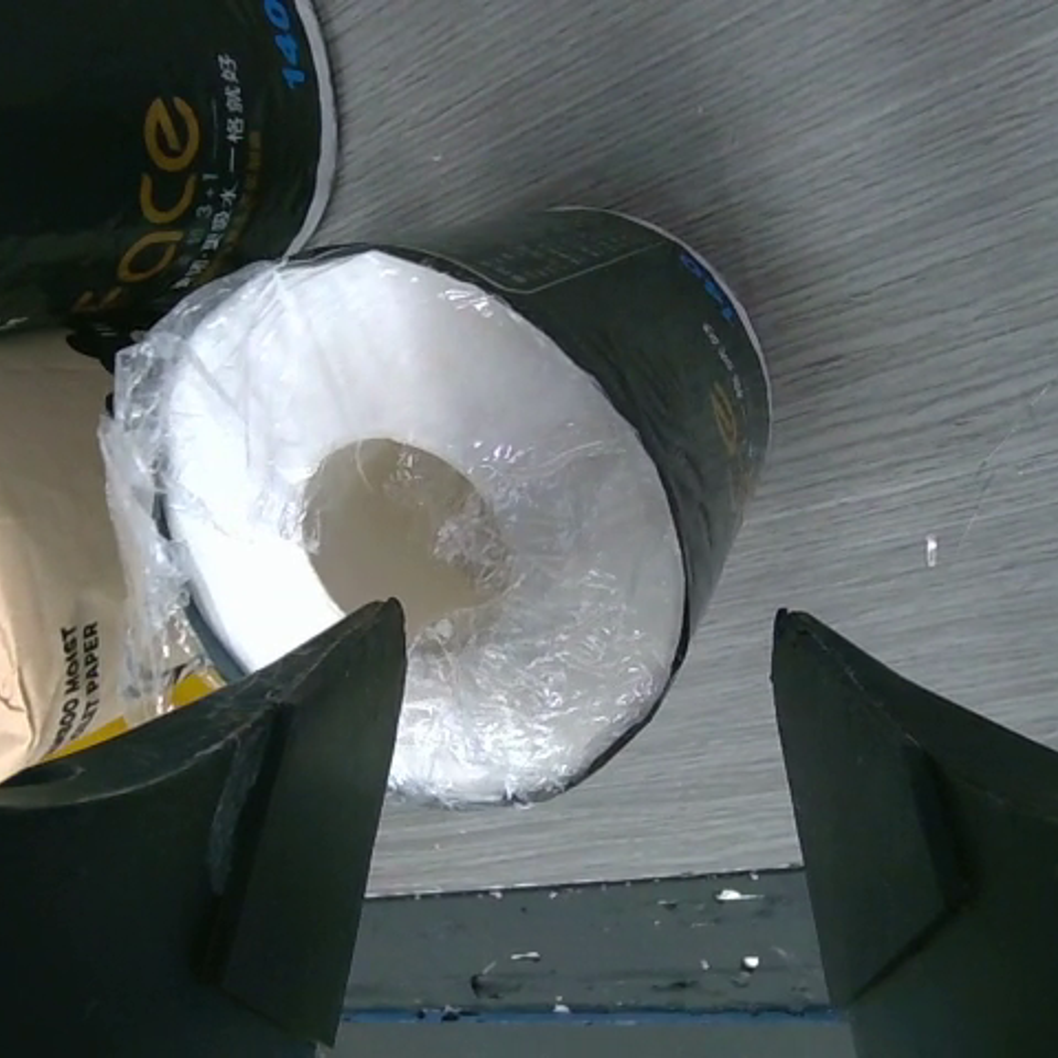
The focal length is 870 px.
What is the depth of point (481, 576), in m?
0.14
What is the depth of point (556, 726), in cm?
14.3
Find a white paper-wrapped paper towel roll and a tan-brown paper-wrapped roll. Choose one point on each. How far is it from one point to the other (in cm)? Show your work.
White paper-wrapped paper towel roll: pixel (358, 428), depth ≈ 13.5 cm
Tan-brown paper-wrapped roll: pixel (9, 583), depth ≈ 16.4 cm
Gap across the image ≈ 8.0 cm
Depth gap = 16.4 - 13.5 = 2.9 cm
Distance = √(gap across the image² + depth gap²) = √(8.0² + 2.9²) = 8.5 cm
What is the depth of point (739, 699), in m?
0.26
